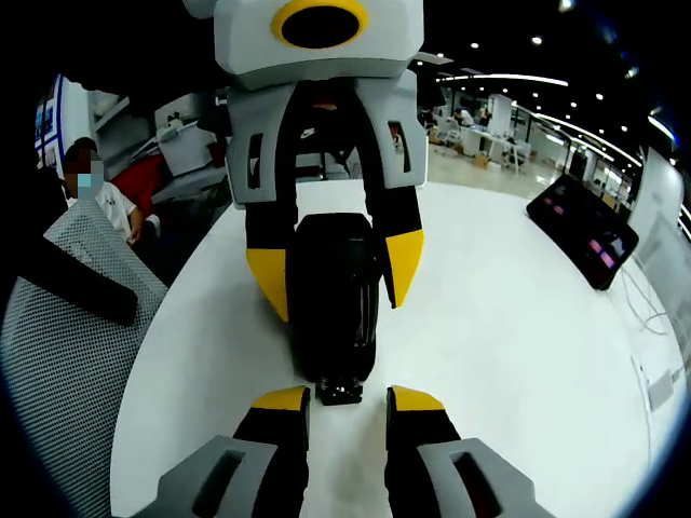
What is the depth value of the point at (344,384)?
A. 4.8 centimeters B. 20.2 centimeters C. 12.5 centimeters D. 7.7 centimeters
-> C.
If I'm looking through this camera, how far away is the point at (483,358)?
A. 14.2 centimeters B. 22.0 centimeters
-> A.
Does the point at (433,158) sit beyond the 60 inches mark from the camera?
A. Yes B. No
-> A.
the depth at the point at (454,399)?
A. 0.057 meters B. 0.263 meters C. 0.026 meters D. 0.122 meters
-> D.
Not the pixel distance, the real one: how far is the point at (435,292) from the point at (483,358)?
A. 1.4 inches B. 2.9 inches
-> B.
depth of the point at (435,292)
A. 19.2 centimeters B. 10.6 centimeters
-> A.
